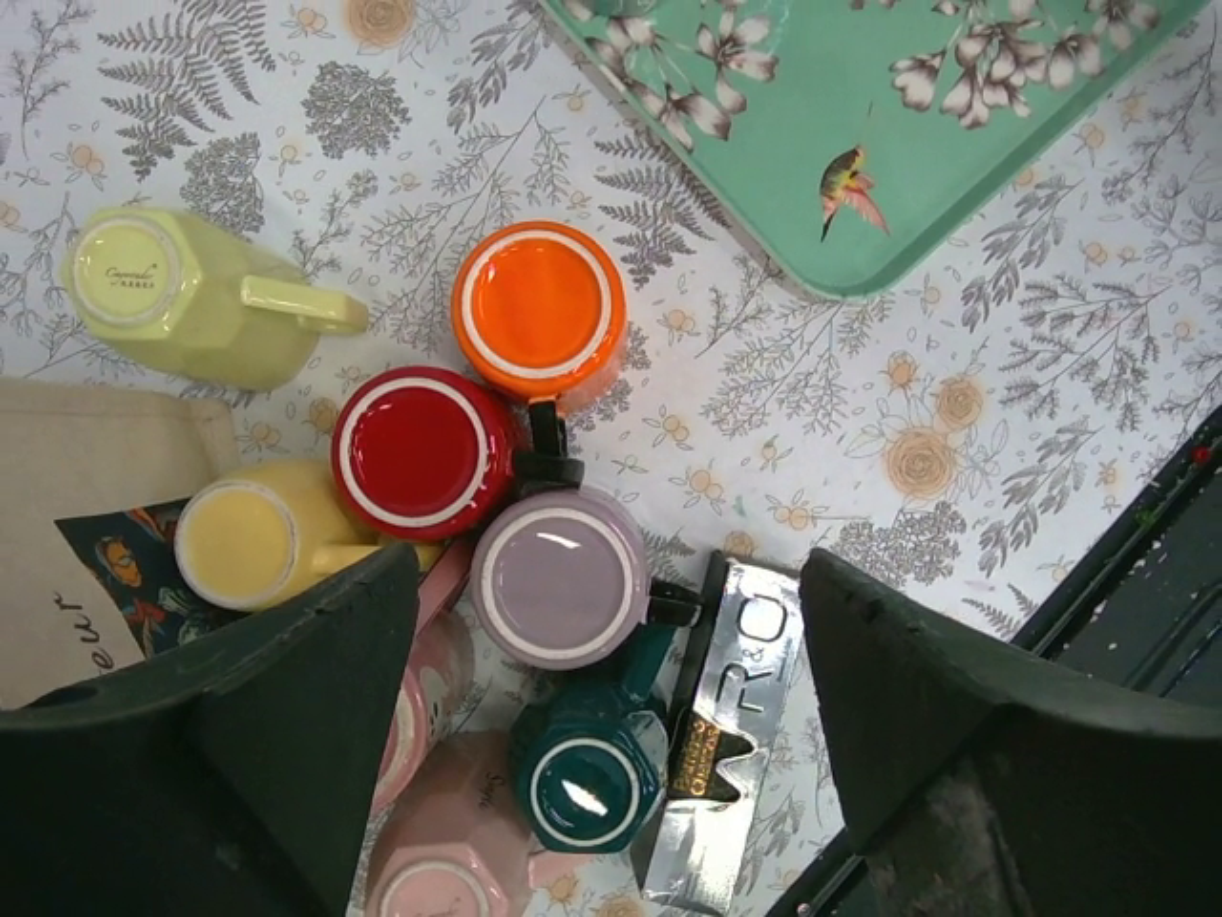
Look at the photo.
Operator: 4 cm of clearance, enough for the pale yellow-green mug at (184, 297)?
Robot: no
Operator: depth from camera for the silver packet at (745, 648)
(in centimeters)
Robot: 38.9 cm
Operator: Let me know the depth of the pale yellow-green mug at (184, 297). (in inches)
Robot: 12.7 in
